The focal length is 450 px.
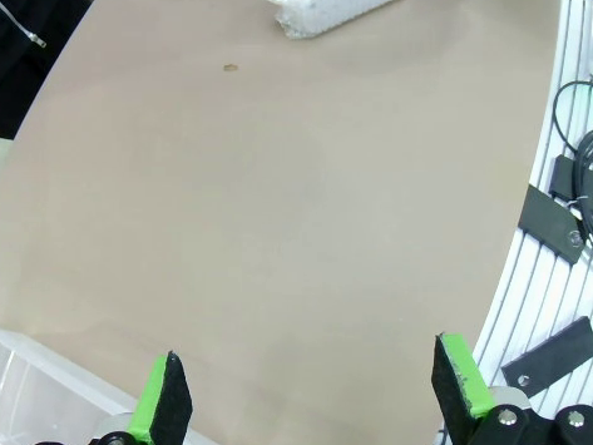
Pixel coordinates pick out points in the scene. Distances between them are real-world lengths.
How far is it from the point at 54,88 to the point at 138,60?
122 mm

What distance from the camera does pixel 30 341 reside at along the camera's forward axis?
1.414ft

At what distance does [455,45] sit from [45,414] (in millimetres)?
646

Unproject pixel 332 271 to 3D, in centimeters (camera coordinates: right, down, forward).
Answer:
(3.6, 4.9, 44.9)

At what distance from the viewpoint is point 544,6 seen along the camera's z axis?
0.49 m

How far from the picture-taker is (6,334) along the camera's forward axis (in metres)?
0.39

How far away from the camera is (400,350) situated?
0.43 metres

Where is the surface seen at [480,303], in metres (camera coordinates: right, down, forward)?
(0.189, 0.083, 0.433)

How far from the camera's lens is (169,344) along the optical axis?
1.462 ft

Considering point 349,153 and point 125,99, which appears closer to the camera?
point 349,153

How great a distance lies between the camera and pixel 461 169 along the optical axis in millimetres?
459

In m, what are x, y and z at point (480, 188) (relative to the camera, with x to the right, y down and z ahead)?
(0.195, -0.036, 0.454)

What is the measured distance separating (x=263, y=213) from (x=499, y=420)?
0.39m

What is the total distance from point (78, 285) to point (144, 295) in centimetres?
8.4

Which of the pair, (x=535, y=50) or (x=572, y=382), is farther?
(x=572, y=382)

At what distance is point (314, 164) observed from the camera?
470 millimetres

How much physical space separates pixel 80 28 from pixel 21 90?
7.59 inches

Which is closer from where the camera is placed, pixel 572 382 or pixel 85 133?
pixel 85 133

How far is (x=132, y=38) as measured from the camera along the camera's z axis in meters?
0.52

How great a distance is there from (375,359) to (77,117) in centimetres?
44.2

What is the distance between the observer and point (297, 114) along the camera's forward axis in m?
0.48
